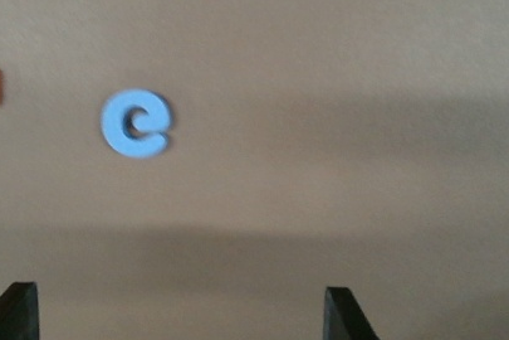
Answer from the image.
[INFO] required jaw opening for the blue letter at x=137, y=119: 32 millimeters.
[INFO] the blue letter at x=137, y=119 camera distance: 230 millimeters.
